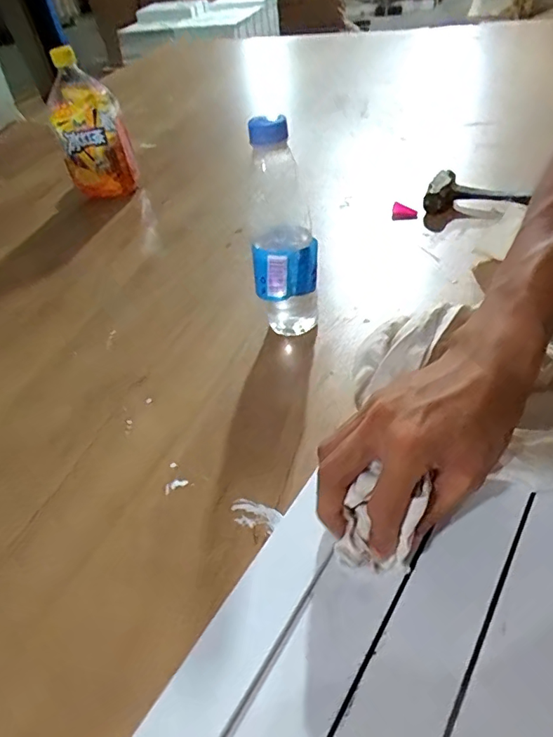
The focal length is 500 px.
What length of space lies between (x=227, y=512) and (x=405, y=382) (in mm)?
165

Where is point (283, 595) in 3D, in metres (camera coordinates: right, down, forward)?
(0.005, 0.140, 0.307)

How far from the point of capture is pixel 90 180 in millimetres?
781

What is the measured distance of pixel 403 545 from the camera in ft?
0.973

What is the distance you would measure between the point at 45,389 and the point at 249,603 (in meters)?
0.304

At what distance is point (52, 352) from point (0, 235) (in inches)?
16.98

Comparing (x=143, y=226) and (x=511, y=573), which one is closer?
(x=511, y=573)

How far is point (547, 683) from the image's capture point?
0.866 feet

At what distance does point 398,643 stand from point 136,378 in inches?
12.97

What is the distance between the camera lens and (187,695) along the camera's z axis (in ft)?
0.897

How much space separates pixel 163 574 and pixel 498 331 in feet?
0.873

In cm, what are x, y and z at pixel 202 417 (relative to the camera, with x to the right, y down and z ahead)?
(-6.6, 4.4, 44.7)

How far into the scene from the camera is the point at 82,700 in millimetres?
298

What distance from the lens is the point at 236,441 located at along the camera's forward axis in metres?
0.423

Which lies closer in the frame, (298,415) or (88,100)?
(298,415)

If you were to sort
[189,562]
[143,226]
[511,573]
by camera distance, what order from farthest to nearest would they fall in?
[143,226] > [189,562] > [511,573]

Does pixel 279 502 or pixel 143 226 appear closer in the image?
pixel 279 502

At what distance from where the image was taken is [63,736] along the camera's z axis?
289 mm

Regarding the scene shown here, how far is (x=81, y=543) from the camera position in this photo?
14.45 inches

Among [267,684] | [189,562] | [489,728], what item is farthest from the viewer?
[189,562]

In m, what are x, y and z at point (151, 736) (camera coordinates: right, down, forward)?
(-0.065, 0.192, 0.261)

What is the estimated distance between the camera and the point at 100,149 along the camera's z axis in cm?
75.2

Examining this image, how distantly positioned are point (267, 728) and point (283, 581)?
0.076m
